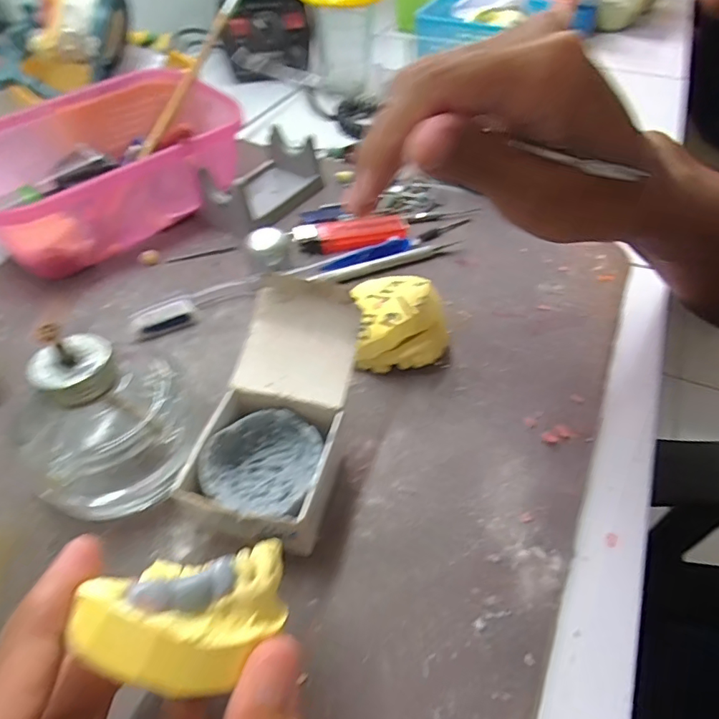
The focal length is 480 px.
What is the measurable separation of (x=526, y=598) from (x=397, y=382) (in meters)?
0.12

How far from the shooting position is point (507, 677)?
0.18m

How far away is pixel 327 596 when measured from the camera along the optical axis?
19.5 cm

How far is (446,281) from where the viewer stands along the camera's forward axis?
0.32 m

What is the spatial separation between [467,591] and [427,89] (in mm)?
186

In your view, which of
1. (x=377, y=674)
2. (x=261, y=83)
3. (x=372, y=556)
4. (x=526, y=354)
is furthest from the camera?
(x=261, y=83)

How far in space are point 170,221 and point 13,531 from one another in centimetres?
23.6

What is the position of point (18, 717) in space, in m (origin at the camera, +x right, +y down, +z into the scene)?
(-0.068, 0.072, 0.097)

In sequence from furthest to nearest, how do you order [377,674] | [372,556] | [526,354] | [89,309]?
[89,309] > [526,354] > [372,556] > [377,674]

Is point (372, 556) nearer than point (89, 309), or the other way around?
point (372, 556)

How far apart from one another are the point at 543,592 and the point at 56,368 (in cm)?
21.3

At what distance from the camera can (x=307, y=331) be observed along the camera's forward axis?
23.0 centimetres

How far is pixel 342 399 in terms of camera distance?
0.704ft

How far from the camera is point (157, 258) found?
1.107 feet

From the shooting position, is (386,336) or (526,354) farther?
(526,354)

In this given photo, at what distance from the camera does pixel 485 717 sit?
170mm

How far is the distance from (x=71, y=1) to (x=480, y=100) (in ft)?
1.24

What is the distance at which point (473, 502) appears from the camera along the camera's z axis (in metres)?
0.22

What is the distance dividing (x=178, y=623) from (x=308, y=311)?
0.477 feet

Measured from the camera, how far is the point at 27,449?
0.24 meters

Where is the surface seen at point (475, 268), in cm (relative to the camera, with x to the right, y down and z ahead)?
(7.9, -6.3, 33.2)

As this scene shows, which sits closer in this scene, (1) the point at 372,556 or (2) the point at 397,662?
(2) the point at 397,662

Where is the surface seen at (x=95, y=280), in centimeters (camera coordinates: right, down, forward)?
(-18.0, -5.4, 33.0)
